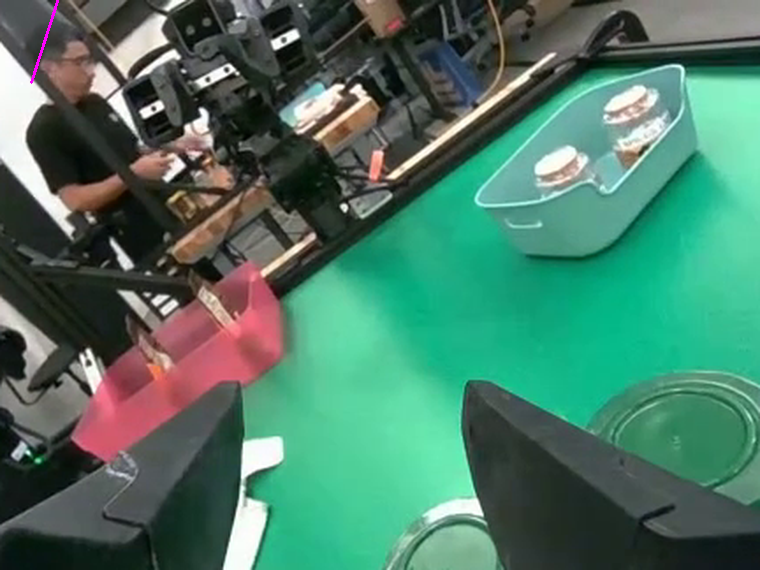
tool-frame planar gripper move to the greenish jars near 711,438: 7.8 cm right; 1.5 cm down
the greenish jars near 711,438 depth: 12.5 cm
